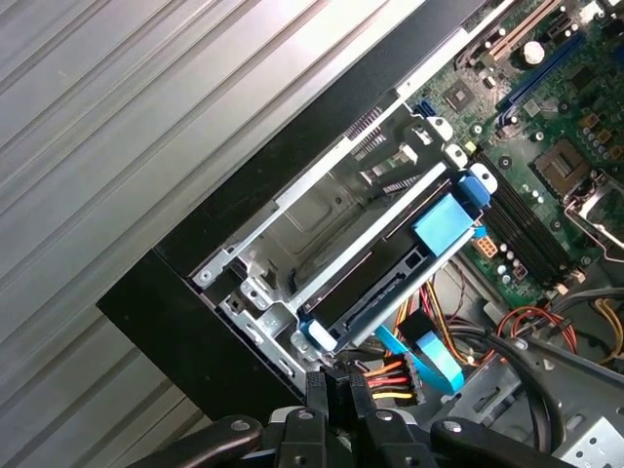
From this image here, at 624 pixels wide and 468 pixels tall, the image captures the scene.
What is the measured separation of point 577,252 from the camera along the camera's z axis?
1.145 feet

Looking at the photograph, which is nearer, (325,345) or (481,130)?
(325,345)

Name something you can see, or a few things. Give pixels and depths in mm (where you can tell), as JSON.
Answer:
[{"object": "silver metal drive cage", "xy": [322, 209], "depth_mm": 343}, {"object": "disk", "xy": [380, 278], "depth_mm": 196}, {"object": "flat light-blue data cable", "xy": [419, 347]}]

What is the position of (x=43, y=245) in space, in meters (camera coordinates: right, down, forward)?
(-0.231, 0.005, 0.328)

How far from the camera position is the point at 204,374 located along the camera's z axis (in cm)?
16.9

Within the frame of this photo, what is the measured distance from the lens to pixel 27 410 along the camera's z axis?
33.1 cm

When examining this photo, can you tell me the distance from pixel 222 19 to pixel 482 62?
230 mm

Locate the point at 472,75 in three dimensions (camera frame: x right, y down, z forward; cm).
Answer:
(14.1, -14.4, 33.6)

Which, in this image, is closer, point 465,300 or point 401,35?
point 401,35

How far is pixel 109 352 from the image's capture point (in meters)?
0.336

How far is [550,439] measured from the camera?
0.783ft

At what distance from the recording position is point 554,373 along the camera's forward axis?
0.949 ft

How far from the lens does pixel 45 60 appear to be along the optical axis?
1.054ft

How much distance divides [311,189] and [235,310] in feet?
0.602

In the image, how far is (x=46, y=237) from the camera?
0.328m

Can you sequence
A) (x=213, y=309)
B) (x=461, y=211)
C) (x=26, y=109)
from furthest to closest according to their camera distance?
1. (x=26, y=109)
2. (x=461, y=211)
3. (x=213, y=309)

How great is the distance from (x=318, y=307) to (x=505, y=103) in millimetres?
267

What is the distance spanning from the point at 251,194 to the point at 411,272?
0.091 m
